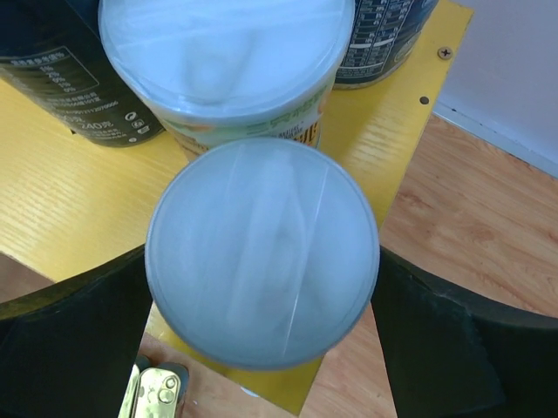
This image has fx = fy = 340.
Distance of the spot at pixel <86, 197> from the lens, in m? 0.173
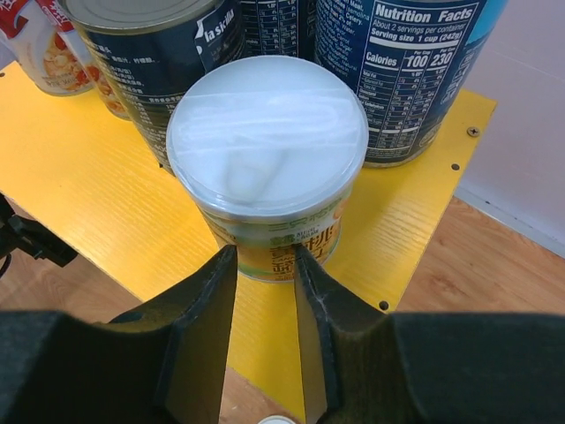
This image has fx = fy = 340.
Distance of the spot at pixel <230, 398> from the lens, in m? 0.468
